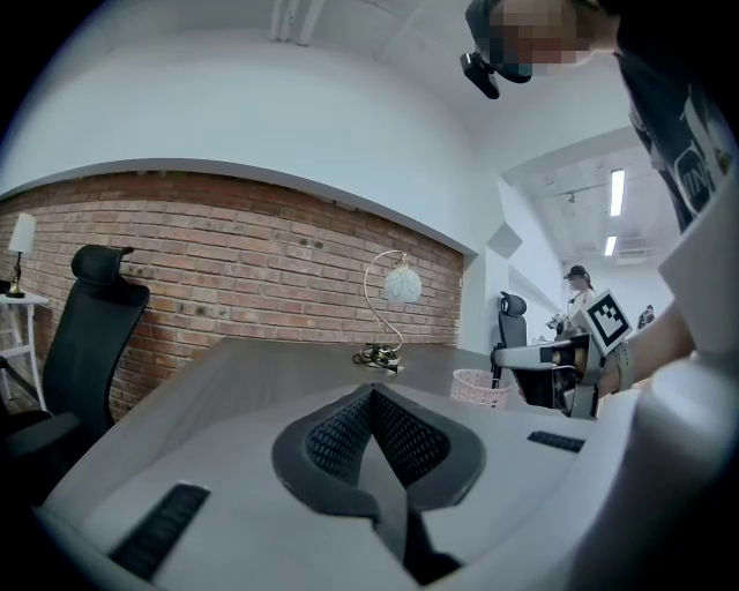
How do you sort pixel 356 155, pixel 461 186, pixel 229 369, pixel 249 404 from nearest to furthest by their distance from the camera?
pixel 249 404 < pixel 229 369 < pixel 356 155 < pixel 461 186

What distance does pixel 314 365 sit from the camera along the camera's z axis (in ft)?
1.591

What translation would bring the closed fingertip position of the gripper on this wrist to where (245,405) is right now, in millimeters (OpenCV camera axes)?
(-218, 135, 120)

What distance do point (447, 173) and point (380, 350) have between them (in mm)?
1245

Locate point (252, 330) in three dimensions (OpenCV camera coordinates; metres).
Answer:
(-0.475, 0.145, 0.627)

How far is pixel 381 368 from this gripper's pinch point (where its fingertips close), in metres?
0.457

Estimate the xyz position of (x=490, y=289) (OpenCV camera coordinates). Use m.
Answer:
(0.858, -0.043, 1.088)

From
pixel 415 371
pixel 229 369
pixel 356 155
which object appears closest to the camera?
pixel 229 369

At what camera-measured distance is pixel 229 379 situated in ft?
0.968

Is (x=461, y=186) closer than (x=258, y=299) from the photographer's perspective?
No

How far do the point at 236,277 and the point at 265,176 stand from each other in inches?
17.24

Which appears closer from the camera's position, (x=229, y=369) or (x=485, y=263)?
(x=229, y=369)

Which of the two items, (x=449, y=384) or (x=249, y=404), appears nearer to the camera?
(x=249, y=404)

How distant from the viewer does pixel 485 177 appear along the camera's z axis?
1.071 meters

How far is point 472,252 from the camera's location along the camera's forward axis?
1132mm

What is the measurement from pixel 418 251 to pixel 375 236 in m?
0.307

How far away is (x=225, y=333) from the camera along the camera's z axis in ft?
1.890

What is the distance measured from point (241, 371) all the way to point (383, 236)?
867 mm

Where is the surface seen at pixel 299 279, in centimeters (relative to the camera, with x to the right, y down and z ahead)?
(-30.1, -6.7, 72.5)

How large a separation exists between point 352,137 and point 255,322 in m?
0.992

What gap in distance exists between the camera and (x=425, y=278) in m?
1.063

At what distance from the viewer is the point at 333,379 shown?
0.414 metres

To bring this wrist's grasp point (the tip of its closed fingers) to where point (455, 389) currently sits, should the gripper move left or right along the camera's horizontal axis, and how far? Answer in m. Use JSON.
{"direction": "right", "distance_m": 0.116}

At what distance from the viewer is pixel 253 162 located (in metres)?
0.512

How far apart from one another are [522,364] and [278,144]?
1.004 m

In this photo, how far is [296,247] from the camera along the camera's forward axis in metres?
0.720

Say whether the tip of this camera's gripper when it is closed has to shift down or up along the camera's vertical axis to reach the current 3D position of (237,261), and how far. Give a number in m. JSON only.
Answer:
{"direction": "up", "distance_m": 0.192}
